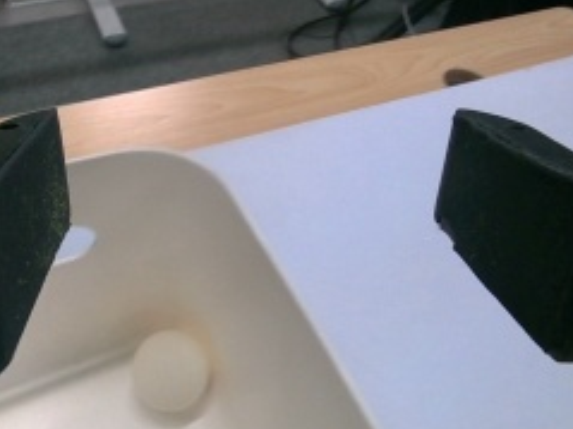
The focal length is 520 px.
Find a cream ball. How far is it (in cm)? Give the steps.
Location: (171, 372)
Edges: (172, 329), (172, 413)
Size in pixels = 413 - 329 = 84 px
True size ~ 4.4 cm
Depth = focal length * true size / size in pixels = 520 * 4.4 / 84 = 27.2 cm
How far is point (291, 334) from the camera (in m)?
0.172
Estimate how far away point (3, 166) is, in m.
0.083
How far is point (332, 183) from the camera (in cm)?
39.7
